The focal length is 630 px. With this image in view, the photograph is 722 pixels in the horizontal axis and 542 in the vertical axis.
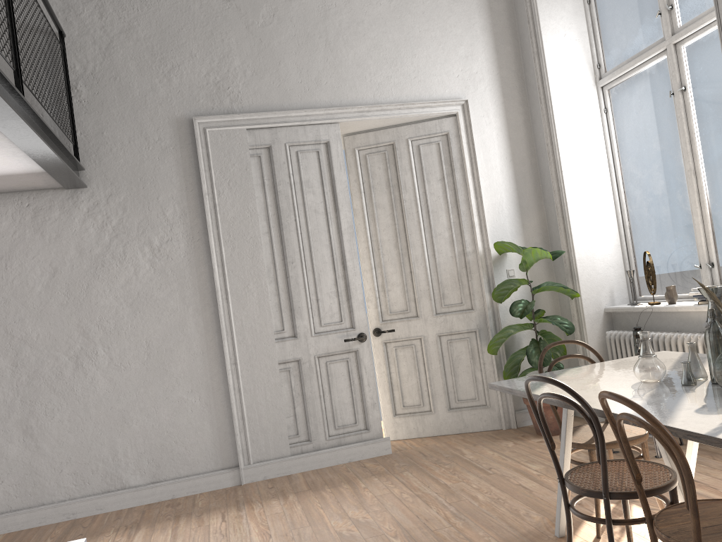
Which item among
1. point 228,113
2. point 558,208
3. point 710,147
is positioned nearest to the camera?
point 710,147

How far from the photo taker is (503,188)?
5.62 metres

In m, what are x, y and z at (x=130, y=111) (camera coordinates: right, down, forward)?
(-1.81, -1.30, 4.91)

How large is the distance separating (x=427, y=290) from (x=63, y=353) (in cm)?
300

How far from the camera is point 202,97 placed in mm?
5046

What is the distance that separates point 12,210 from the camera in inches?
184

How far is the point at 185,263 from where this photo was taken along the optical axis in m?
4.93

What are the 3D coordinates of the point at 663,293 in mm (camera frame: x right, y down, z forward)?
(2457, 137, 5084)

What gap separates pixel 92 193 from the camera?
15.8 feet

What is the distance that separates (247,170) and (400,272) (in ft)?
5.35

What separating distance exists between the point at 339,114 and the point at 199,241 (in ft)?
5.21

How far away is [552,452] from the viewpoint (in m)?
2.66

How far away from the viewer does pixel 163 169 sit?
4941mm

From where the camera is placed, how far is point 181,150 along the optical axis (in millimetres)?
4984

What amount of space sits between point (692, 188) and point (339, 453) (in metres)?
3.38

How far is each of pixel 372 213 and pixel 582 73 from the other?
7.22 ft

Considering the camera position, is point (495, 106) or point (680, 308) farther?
point (495, 106)

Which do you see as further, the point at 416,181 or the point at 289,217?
the point at 416,181

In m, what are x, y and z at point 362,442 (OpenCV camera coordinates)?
(0.01, 1.38, 5.20)

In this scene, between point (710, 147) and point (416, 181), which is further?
point (416, 181)

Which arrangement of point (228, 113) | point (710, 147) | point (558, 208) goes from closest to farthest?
point (710, 147), point (228, 113), point (558, 208)

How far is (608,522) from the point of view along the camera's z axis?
240 centimetres

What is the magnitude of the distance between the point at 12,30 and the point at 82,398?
2633 millimetres
